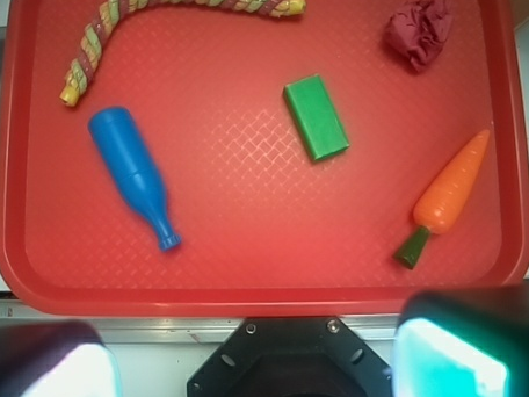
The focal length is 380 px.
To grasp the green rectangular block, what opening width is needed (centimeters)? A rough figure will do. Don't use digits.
Three centimetres.
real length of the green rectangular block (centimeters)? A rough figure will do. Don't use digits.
Six centimetres.
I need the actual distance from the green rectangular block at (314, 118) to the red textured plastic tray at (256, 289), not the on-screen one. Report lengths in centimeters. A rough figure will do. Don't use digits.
Fourteen centimetres.
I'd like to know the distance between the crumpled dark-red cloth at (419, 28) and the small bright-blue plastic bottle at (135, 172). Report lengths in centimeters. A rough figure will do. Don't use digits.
Twenty-three centimetres.
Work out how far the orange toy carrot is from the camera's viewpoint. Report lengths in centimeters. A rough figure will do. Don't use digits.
Twenty-eight centimetres.
